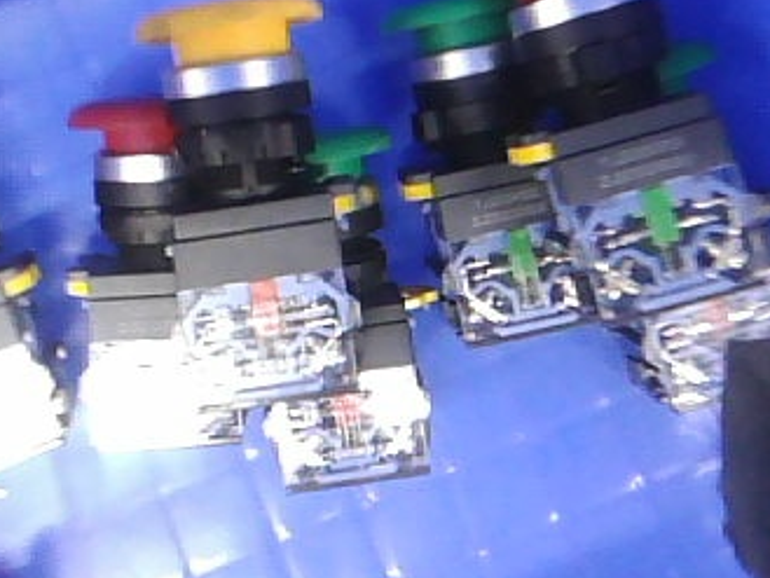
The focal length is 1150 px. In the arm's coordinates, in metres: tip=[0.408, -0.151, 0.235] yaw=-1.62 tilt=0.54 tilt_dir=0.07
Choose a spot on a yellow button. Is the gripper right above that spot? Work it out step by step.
Yellow button: pixel (228, 22)
Spot straight below the gripper: (306, 431)
Offset right in the picture: about -0.016 m
Offset up in the picture: about 0.075 m
Picture right, in the arm's axes = (cos(yaw), sin(yaw)) = (cos(-1.62), sin(-1.62)) = (-0.049, -0.999)
Picture up, in the arm's axes = (-sin(yaw), cos(yaw)) = (0.999, -0.049)
Move = offset right * picture right + offset up * picture up = -0.016 * (-0.049, -0.999) + 0.075 * (0.999, -0.049) = (0.076, 0.012) m
Target = tip + move = (0.408, -0.151) + (0.076, 0.012) = (0.484, -0.139) m
Length of the move = sqrt(0.076^2 + 0.012^2) = 0.077 m
Lined up (within 0.02 m)? 0.077 >= 0.02, so no
